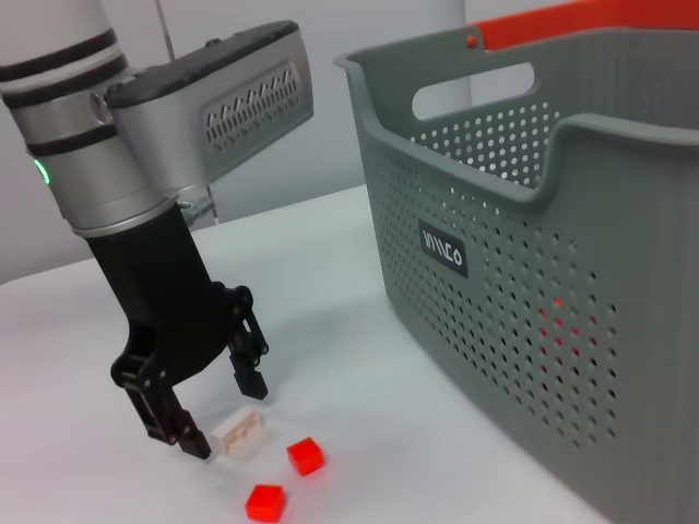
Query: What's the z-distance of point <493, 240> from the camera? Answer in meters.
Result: 0.319
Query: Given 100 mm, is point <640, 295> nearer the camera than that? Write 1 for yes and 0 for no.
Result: 0
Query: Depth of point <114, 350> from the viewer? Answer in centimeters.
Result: 54.8
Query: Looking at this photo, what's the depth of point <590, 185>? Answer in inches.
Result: 9.5
